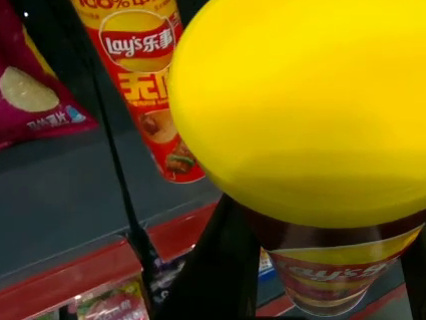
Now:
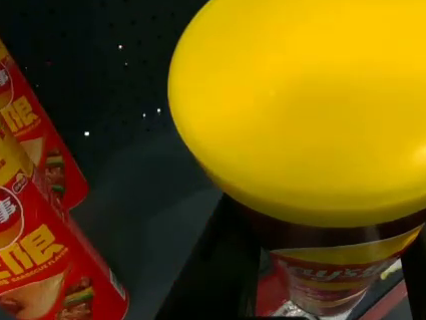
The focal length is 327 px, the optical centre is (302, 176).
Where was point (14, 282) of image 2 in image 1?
[159, 104]
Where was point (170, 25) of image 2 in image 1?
out of view
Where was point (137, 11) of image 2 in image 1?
out of view
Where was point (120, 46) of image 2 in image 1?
out of view
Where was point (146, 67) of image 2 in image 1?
out of view
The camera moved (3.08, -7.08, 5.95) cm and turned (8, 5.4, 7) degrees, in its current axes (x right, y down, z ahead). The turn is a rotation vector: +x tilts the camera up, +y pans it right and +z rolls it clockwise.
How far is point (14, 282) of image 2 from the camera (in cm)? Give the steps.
In image 1: (159, 104)
Lens distortion: small
Without the rotation = (159, 104) rotated by (-8, -5.4, -7) degrees = (118, 169)
Parallax in y = 169 - 282 = -113 px
Pixels from centre = 169 - 176 = -7 px
Depth = (focal length * move down - pixels from centre * move ahead) / parallax = (327 * (-7.08) - (-7) * 5.95) / (-113) = (-2315.16 - (-41.65)) / (-113) = -2273.51 / (-113) = 20.1 cm
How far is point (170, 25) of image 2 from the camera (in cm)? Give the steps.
In image 1: out of view, so can't triangulate
Depth by eye: about 42.9 cm
